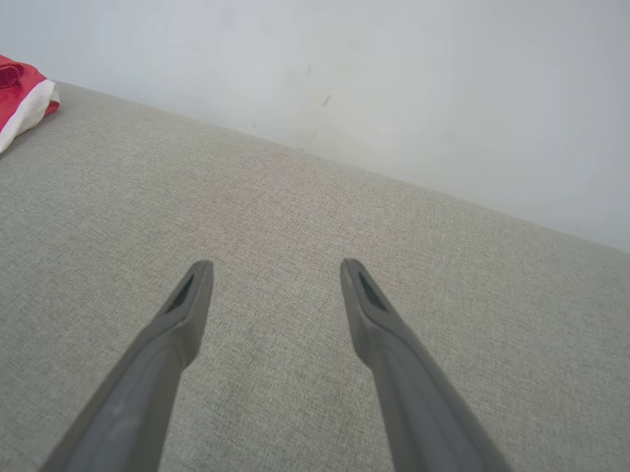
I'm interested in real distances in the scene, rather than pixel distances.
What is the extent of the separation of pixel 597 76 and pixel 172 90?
576 millimetres

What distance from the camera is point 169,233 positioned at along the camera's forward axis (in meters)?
0.213

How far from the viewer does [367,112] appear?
45.2cm

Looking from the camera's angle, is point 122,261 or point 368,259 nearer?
point 122,261

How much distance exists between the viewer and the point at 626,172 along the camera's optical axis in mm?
395

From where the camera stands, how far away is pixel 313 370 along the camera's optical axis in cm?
16.6

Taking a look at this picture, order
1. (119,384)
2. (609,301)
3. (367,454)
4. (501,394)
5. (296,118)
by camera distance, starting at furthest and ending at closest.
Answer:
(296,118)
(609,301)
(501,394)
(367,454)
(119,384)

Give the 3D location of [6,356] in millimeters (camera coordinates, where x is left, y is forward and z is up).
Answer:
(154, 144, -61)

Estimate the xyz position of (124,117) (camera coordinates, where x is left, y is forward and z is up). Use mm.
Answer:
(208, 332, 130)

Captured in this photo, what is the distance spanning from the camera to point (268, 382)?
15.8 cm

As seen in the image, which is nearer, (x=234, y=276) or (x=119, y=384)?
(x=119, y=384)

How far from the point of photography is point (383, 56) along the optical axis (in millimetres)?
401

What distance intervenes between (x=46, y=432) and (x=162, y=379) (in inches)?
4.59

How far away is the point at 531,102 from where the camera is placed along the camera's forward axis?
383 mm

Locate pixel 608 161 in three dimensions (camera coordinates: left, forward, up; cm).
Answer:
(-34.4, 39.5, 8.8)

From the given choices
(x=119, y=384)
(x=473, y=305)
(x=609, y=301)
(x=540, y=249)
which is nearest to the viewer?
(x=119, y=384)

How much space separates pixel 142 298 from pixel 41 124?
0.259 meters

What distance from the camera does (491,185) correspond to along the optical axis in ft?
1.509

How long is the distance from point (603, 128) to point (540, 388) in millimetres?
345

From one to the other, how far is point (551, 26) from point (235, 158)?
1.142 ft

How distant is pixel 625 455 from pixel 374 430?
132 mm

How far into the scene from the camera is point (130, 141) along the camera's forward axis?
0.967ft

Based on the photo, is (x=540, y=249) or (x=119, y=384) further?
(x=540, y=249)
